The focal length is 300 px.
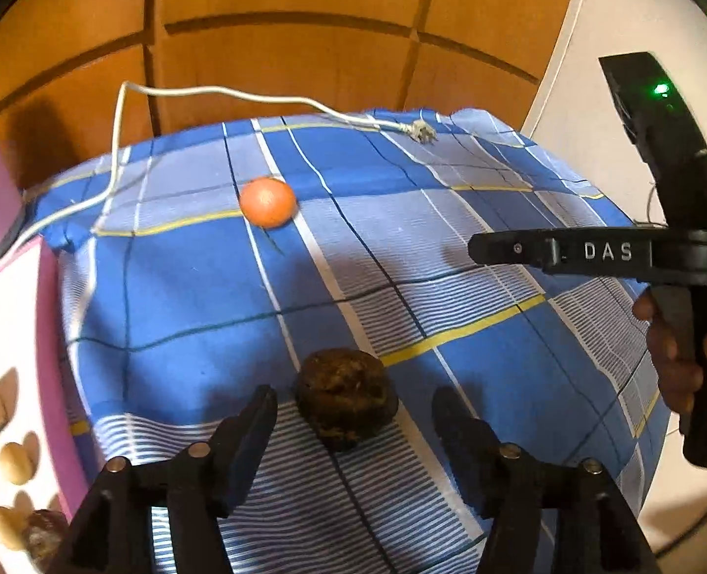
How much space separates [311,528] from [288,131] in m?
0.380

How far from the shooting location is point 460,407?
0.319ft

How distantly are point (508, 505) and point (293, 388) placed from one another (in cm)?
11.5

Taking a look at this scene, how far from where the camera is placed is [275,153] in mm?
296

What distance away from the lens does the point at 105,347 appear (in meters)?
0.122

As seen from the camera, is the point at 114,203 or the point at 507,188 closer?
the point at 114,203

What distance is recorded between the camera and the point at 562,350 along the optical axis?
0.187 m

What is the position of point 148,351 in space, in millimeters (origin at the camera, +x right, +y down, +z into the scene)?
(-113, 33, 137)

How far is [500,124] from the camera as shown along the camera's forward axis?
1.689ft

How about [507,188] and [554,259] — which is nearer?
[554,259]

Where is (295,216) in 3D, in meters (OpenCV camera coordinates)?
(-0.046, -0.056, 0.233)

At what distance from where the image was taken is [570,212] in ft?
1.190

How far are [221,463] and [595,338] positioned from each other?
28.4 cm

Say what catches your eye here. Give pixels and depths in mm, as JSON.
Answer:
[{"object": "dark brown rough fruit", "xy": [347, 398], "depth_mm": 121}, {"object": "orange fruit", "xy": [268, 202], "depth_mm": 198}]

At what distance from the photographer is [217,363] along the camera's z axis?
0.143 metres

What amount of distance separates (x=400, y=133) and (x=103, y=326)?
0.414m

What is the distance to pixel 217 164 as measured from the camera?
271 millimetres

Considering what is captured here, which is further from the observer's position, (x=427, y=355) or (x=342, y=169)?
(x=342, y=169)
